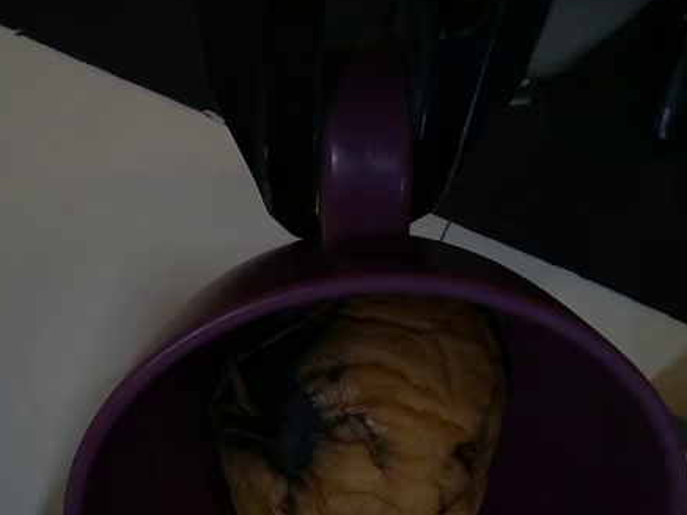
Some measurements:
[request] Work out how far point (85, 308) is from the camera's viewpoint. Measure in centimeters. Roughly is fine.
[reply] Close to 64 centimeters.
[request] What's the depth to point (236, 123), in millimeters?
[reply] Close to 77 millimeters.
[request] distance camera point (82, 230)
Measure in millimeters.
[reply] Roughly 638 millimeters.
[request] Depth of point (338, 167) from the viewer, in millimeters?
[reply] About 80 millimeters from the camera.
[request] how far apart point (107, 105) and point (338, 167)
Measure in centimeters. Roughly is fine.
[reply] About 62 centimeters, straight-line.
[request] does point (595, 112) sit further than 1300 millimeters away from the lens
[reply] Nope
